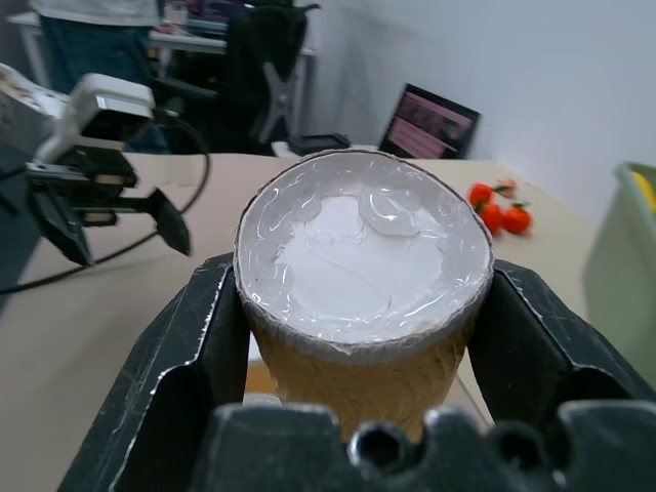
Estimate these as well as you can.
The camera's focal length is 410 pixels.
Weighing the point at <57, 222> against the point at <247, 213> for camera distance, the nearer is the point at <247, 213>.
